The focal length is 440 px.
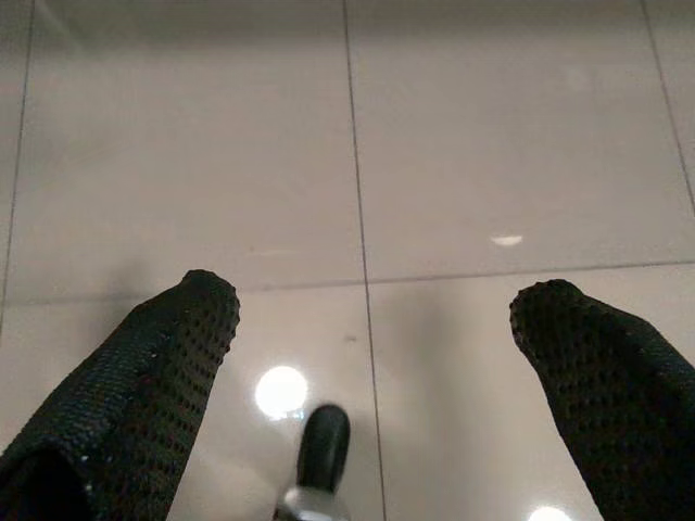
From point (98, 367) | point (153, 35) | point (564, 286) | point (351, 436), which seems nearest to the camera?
point (98, 367)

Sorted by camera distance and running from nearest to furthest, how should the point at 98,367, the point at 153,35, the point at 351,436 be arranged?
the point at 98,367 → the point at 351,436 → the point at 153,35

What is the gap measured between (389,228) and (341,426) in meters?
0.289

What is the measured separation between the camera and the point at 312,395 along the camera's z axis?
0.601 m

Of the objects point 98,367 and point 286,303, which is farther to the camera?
point 286,303

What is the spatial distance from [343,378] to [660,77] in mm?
790

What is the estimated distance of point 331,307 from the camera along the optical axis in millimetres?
632

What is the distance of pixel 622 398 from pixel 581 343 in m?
0.012

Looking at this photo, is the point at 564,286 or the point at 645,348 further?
the point at 564,286

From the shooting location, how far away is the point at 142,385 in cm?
6.2

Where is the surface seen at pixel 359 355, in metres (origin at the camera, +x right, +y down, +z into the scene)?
(0.023, 0.140, 0.614)

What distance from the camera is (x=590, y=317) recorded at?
3.05 inches

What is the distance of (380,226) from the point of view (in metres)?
0.663

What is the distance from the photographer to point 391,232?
66.1cm

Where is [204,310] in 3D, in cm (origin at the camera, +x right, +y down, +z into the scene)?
(-2.6, 1.0, 8.3)

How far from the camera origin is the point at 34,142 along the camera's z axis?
720mm

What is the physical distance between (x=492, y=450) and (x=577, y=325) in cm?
57.5

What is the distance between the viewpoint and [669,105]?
30.71 inches

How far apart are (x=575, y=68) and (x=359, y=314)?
2.044 feet

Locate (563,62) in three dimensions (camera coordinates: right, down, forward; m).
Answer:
(0.413, -0.363, 0.811)

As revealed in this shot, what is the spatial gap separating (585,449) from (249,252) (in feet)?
1.996

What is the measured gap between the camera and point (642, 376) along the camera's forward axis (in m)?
0.065

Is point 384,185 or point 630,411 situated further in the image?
point 384,185
